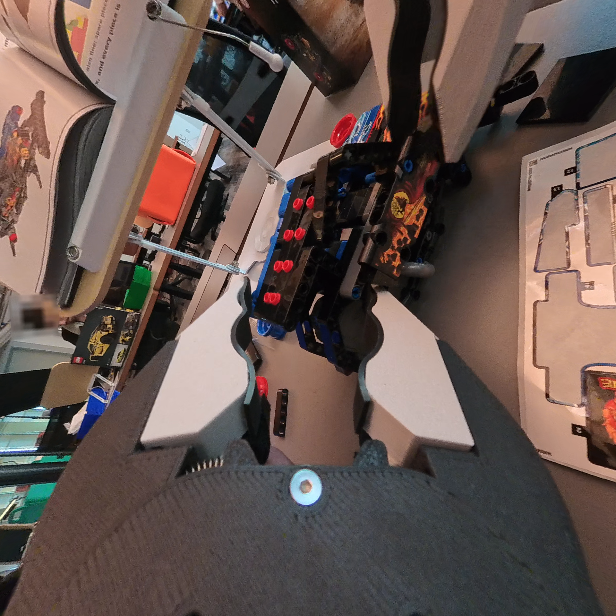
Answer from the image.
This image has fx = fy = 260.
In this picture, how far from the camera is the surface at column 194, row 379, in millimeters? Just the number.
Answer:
76
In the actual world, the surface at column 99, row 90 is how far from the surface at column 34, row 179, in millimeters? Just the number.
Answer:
84
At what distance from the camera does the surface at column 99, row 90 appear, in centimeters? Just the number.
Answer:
18.3
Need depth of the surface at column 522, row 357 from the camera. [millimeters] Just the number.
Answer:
114
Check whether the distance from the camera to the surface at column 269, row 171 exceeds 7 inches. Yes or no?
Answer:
yes
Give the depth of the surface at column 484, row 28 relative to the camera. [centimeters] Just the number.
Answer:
7.5
